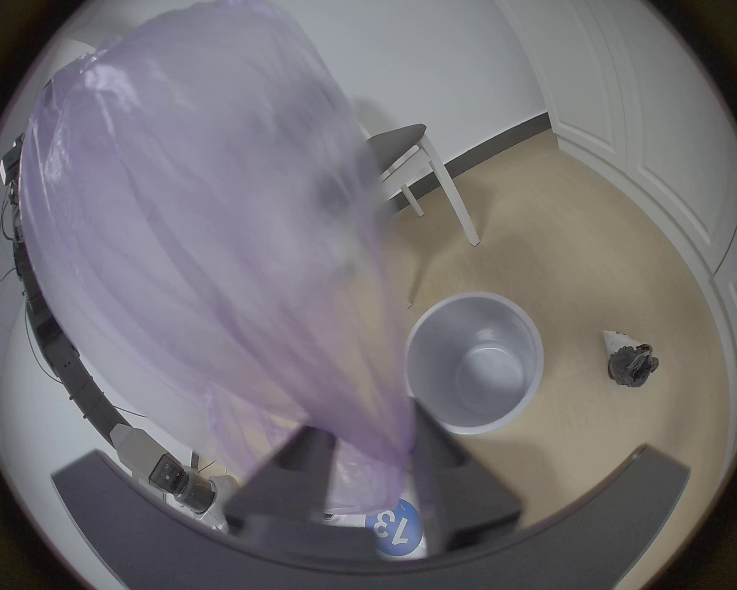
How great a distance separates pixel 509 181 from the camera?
2.132 ft

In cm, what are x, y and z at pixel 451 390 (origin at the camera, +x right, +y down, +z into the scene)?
(20.9, 23.5, 44.3)

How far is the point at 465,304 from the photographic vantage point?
0.34m

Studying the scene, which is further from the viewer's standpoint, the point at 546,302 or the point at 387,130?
the point at 387,130

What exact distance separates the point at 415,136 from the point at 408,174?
94 millimetres

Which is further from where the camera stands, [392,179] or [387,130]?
[387,130]

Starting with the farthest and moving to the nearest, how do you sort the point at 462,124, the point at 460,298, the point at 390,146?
the point at 462,124, the point at 390,146, the point at 460,298

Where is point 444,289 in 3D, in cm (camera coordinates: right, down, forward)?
(25.9, -2.0, 64.6)

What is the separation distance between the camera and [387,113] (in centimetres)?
67.6

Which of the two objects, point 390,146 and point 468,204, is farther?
point 468,204

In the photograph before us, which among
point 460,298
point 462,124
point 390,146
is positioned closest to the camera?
point 460,298

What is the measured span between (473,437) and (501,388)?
13.6 centimetres

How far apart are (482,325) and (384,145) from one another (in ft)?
1.60

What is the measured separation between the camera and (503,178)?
67.6 centimetres

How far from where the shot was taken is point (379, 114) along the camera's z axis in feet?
2.23

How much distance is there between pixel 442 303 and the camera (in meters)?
0.35

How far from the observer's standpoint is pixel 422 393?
0.32m

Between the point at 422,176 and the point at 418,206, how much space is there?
194mm

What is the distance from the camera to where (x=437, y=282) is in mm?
681

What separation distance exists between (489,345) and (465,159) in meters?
0.90

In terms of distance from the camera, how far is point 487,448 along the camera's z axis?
344mm

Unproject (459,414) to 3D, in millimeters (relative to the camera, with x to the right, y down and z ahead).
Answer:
(185, 242, 344)

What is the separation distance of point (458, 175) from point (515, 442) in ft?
3.64
